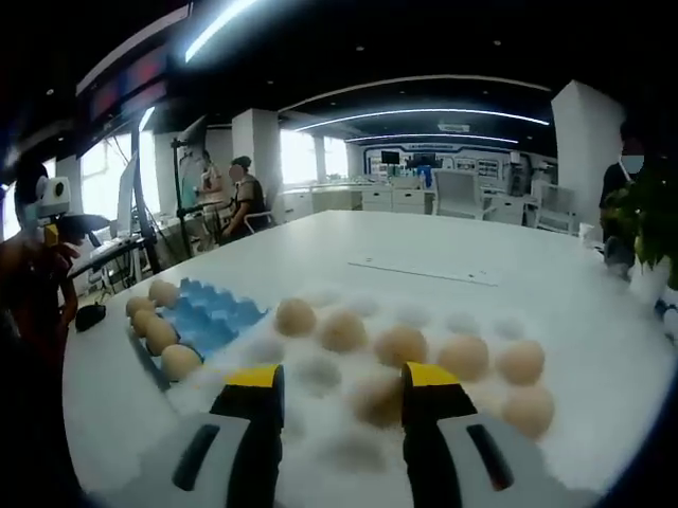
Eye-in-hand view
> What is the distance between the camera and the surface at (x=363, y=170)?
Around 641 centimeters.
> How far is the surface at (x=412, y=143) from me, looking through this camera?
Around 608 centimeters.
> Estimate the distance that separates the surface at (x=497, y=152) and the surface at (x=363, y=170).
Around 465 centimeters.
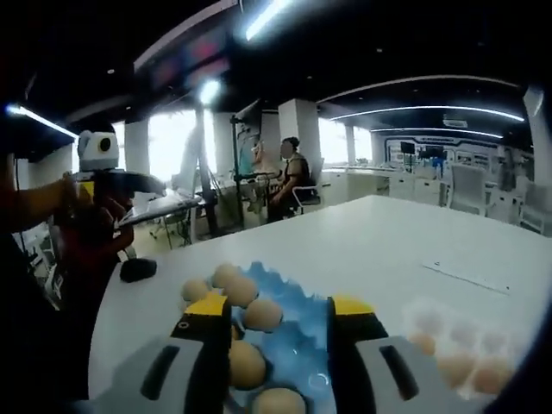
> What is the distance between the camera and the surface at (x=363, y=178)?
Around 293 centimeters.
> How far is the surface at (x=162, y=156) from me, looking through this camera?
Around 349 centimeters.
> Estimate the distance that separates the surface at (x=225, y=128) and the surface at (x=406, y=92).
Around 455 centimeters.
